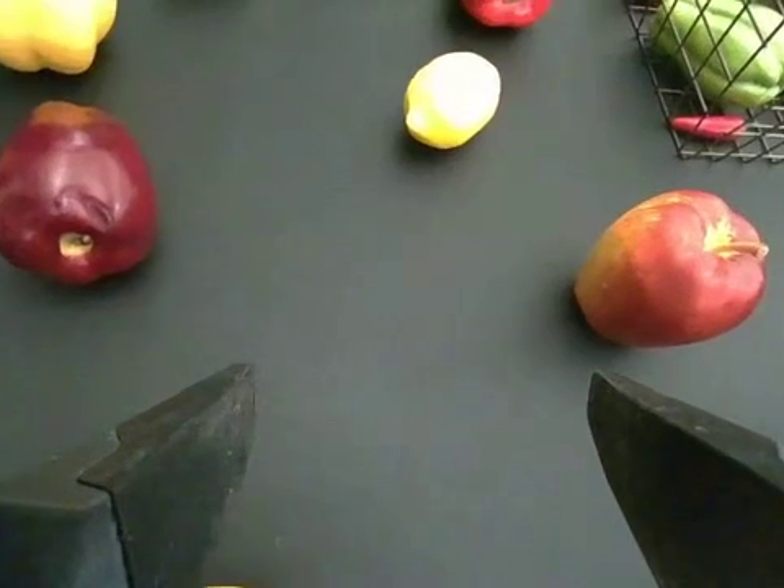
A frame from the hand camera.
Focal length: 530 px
Q: Is pulling the yellow lemon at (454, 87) to the right in the photo a way to move it away from the red pepper at (721, 128)?
(A) yes
(B) no
A: B
Q: If the image were rotated 180 degrees, which side of the red pepper at (721, 128) would the yellow lemon be on, left or right?
(A) left
(B) right
A: B
